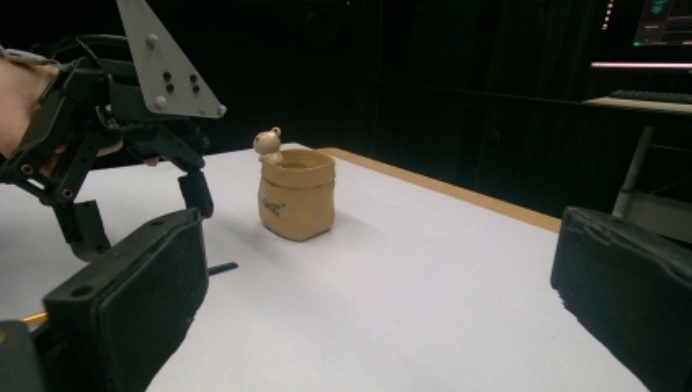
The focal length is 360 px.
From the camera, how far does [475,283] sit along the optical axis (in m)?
0.306

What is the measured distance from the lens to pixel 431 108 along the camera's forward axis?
1.525 m

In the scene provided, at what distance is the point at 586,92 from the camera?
56.88 inches

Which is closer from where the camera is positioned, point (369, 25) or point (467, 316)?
point (467, 316)

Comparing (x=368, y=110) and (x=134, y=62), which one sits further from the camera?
(x=368, y=110)

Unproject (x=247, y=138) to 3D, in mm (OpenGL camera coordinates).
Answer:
(-340, 201, -1230)

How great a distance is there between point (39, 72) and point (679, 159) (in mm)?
1964

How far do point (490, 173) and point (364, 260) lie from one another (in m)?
1.403

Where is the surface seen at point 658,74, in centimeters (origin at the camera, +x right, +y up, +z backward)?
(118.3, 46.0, -133.2)

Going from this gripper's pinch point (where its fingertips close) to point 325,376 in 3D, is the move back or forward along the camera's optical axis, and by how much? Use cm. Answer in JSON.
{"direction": "forward", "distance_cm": 9.8}

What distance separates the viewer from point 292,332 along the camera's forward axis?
24.3 cm

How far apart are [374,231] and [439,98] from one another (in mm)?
1085

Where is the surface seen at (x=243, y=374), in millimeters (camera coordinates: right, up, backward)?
(-60, -106, -208)

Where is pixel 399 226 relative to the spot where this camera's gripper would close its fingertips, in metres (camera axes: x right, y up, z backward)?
(0.052, -0.028, -0.292)

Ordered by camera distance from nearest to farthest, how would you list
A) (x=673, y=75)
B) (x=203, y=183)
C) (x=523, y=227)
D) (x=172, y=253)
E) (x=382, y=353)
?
(x=172, y=253) < (x=382, y=353) < (x=203, y=183) < (x=523, y=227) < (x=673, y=75)

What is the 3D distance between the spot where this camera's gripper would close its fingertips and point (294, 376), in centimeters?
14.5

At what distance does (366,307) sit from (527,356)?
112 mm

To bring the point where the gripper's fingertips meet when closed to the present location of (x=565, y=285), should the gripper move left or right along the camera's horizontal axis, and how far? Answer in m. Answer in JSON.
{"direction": "right", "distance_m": 0.044}

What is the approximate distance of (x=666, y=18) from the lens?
1.219 metres

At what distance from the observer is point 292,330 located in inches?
9.61

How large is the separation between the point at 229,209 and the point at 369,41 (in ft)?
4.125

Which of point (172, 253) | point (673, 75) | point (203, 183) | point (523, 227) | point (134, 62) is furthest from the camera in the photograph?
point (673, 75)

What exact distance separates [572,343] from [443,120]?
1377 millimetres

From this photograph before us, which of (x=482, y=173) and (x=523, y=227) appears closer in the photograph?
(x=523, y=227)

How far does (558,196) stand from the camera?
167.7cm

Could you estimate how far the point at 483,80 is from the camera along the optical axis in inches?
59.73

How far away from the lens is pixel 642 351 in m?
0.067
